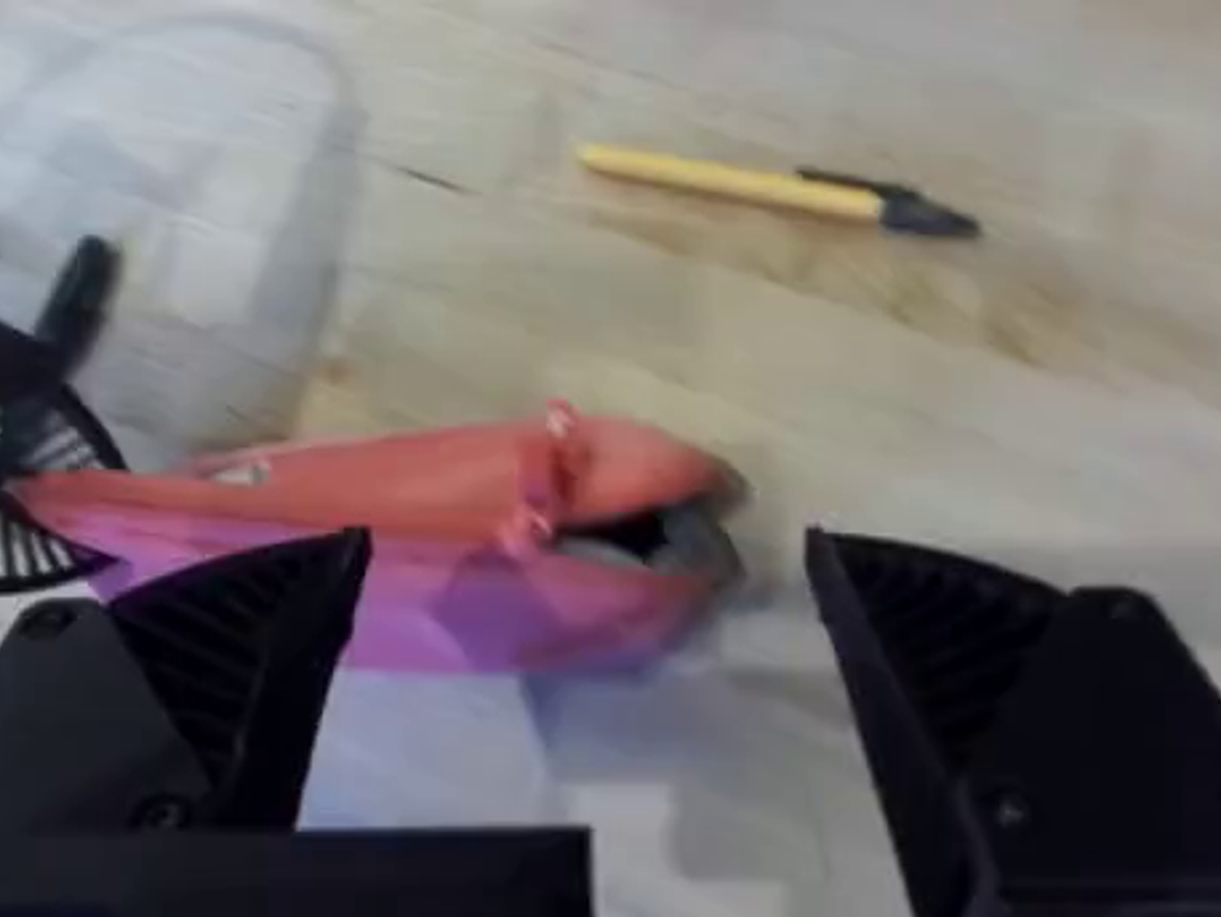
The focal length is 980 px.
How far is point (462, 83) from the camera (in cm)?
39.1
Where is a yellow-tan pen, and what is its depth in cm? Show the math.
Location: (814, 190)
Endpoints: (583, 147), (973, 222)
Span in the image = √((973 - 583)² + (222 - 147)²) = 397 px
True span ≈ 14.5 cm
Distance = focal length · true span / span in the image = 980 · 14.5 / 397 = 35.8 cm
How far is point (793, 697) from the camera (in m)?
0.34
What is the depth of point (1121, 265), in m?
0.34
